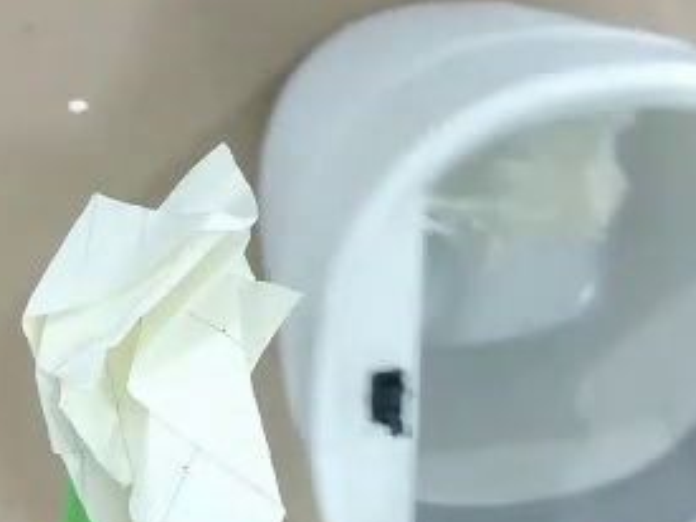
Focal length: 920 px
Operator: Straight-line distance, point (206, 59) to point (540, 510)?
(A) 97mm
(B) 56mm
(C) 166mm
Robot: C
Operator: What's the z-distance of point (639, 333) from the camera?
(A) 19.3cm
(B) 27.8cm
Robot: B
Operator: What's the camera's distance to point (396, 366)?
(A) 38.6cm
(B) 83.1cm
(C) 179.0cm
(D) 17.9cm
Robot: D
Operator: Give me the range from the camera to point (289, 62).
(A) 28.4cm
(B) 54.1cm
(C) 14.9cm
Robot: A
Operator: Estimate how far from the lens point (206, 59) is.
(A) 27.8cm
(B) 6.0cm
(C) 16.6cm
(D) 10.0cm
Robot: A
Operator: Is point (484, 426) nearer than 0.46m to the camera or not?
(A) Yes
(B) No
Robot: A
